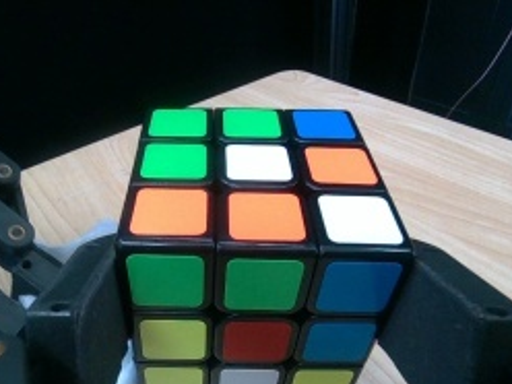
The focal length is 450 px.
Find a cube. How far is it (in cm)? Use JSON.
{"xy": [259, 257], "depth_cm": 7.5}
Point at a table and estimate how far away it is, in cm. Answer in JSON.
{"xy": [498, 207], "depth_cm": 31.6}
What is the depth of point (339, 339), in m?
0.089
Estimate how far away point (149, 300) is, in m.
0.081
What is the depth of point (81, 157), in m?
0.450
